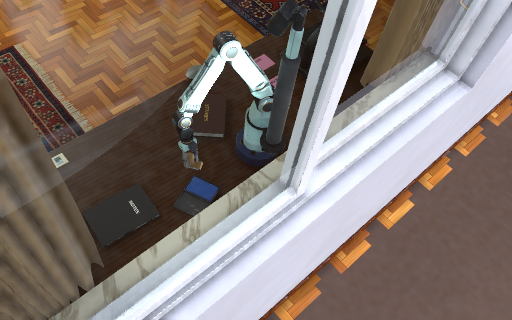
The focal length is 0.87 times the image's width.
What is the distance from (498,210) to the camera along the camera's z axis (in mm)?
2644

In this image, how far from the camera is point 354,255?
2.394 metres

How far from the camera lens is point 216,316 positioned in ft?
4.393

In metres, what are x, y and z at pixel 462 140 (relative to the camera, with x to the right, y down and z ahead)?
(1.347, -0.127, 2.917)

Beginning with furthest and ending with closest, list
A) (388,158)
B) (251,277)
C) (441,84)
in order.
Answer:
(441,84) > (388,158) > (251,277)

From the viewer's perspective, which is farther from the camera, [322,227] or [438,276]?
[438,276]

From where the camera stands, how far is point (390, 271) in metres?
2.364

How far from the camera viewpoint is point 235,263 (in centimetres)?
126.2

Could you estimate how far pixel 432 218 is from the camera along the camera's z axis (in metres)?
2.569

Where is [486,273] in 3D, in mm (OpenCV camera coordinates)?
(1242, 612, 2411)

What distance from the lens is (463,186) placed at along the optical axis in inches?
106.89

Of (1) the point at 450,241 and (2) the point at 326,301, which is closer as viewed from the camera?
(2) the point at 326,301

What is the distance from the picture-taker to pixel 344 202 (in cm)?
152.1

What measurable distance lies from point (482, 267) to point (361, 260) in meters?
0.671

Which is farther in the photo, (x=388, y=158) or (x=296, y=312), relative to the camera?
(x=296, y=312)

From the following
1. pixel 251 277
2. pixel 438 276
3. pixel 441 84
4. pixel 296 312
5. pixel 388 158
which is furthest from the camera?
pixel 438 276

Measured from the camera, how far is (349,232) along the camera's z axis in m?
2.200

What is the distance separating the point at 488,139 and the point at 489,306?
1141mm

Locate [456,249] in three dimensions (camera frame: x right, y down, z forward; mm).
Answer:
(1109, 495, 2474)

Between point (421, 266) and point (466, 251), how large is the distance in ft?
0.966

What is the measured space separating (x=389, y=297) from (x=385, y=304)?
0.148ft

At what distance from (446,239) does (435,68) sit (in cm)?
121.7

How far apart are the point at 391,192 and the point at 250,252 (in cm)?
121.6
